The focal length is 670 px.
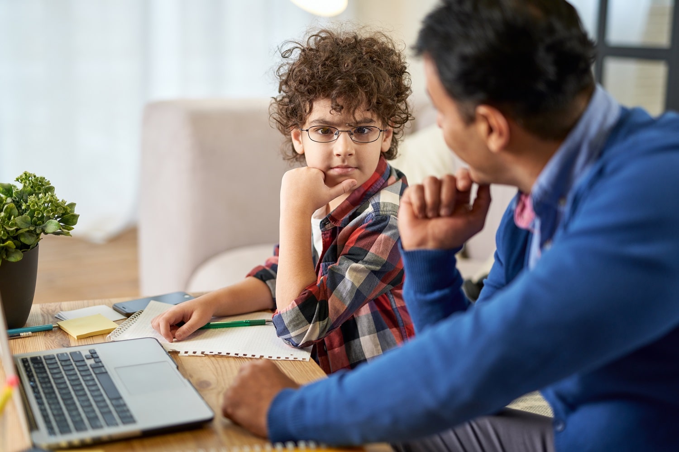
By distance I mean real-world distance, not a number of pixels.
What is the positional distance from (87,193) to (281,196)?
116 inches

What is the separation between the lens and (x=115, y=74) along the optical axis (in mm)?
3799

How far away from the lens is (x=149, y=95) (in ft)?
12.9

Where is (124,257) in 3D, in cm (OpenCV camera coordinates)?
(-115, 17, 360)

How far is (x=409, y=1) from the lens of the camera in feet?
13.3

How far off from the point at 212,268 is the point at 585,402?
1595 mm

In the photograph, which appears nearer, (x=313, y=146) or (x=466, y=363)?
(x=466, y=363)

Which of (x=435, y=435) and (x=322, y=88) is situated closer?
(x=435, y=435)

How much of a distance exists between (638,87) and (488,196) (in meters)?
2.97

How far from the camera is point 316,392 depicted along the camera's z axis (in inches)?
28.2

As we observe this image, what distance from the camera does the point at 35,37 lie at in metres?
3.54

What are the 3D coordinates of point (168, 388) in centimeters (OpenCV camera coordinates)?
(-21, 20, 84)

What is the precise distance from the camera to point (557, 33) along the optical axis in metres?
0.68

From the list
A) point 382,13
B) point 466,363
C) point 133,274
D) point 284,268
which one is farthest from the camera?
point 382,13

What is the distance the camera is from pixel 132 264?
3514 mm

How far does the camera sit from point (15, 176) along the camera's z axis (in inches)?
143

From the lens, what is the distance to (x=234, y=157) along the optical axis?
7.62 feet

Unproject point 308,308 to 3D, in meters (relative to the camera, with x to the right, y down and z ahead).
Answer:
(-0.05, 0.13, 1.06)

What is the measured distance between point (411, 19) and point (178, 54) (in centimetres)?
141

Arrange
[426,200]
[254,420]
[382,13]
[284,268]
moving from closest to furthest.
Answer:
[254,420] < [426,200] < [284,268] < [382,13]

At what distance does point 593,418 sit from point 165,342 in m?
0.63

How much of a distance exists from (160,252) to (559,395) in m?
1.87
